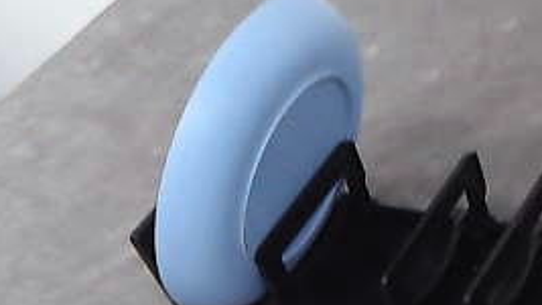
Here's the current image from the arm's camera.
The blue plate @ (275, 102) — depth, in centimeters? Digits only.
47.6
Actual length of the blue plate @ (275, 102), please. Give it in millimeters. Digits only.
182
